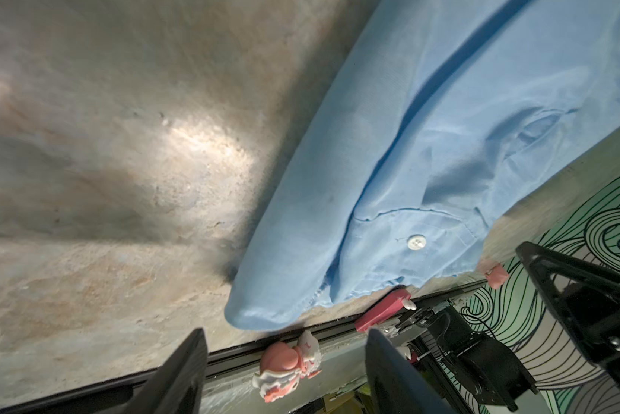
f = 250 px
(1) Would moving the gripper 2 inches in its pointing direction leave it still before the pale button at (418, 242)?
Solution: Yes
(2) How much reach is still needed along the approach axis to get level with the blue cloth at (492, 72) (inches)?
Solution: 1.3 inches
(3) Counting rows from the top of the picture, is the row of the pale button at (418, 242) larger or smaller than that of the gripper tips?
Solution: Smaller
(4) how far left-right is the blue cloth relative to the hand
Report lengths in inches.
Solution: Right: 2.8 inches
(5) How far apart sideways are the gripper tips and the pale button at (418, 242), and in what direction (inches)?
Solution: Right: 3.3 inches
